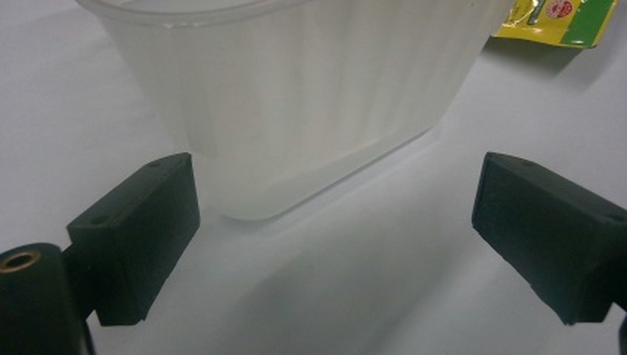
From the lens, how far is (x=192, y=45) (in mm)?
65

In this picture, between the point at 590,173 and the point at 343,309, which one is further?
the point at 590,173

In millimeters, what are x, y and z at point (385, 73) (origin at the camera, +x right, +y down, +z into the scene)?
(23, -34, 105)

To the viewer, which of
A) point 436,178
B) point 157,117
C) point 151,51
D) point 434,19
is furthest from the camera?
point 157,117

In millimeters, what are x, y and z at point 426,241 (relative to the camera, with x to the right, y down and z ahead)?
(47, 26, 132)

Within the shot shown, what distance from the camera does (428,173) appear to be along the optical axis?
15.4 centimetres

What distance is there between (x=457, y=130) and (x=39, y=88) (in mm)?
251

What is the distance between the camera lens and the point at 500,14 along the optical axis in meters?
0.118

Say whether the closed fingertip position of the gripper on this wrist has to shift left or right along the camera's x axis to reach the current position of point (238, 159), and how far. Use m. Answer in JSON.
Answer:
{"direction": "left", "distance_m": 0.033}

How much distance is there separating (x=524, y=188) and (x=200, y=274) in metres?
0.112

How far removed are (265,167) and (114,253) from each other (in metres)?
0.053

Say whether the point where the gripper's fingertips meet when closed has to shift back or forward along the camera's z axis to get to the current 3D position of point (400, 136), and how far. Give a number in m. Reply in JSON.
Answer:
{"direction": "forward", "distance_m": 0.040}

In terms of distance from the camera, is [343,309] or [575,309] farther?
[343,309]

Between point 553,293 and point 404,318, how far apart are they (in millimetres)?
54

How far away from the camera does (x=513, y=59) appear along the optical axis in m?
0.214

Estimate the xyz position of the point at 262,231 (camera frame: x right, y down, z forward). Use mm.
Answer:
(-22, 23, 136)

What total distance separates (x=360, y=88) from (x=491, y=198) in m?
0.051

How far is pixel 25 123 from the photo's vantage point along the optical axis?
17.7cm

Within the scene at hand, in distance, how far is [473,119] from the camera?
17.8cm

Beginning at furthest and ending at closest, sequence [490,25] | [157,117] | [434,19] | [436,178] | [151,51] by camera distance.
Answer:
1. [157,117]
2. [436,178]
3. [490,25]
4. [434,19]
5. [151,51]

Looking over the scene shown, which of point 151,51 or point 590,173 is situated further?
point 590,173

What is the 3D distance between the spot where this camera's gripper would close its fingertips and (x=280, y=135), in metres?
0.028

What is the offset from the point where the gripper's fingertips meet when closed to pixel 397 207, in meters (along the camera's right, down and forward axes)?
(0.027, 0.011, 0.031)

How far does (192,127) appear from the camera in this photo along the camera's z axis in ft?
0.282

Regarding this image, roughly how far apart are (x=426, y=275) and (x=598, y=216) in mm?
69

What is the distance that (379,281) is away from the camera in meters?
0.122

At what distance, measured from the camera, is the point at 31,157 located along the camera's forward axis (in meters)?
0.162
